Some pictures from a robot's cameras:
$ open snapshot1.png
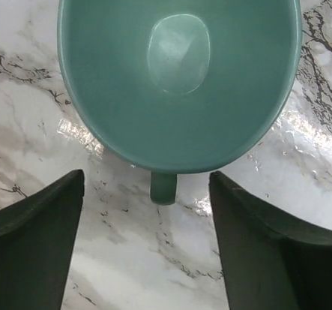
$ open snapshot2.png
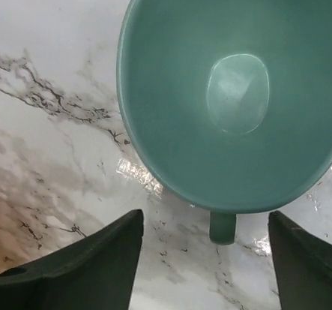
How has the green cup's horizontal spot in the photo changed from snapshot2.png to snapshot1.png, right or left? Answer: left
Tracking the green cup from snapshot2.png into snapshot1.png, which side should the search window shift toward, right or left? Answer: left
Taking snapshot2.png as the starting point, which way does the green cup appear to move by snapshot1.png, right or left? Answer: left
